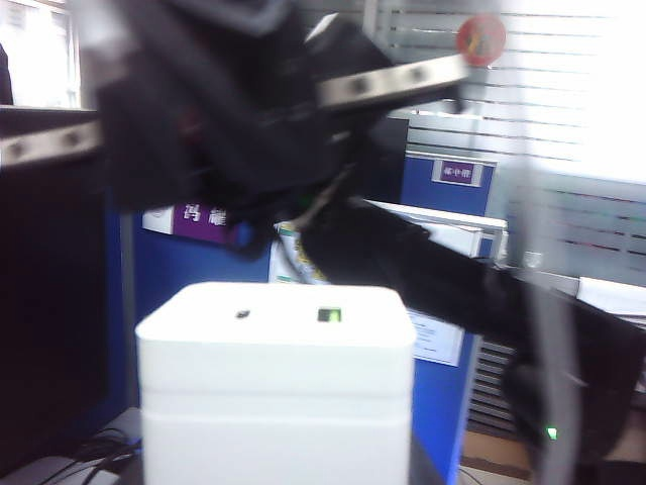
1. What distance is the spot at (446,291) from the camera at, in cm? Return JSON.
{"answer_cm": 28.9}
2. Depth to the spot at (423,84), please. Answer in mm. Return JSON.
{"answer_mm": 164}
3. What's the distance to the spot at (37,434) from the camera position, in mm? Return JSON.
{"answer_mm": 509}
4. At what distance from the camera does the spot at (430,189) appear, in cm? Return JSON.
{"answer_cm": 166.5}
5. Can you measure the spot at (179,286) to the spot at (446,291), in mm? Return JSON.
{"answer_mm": 596}
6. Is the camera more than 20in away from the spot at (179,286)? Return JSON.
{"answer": true}
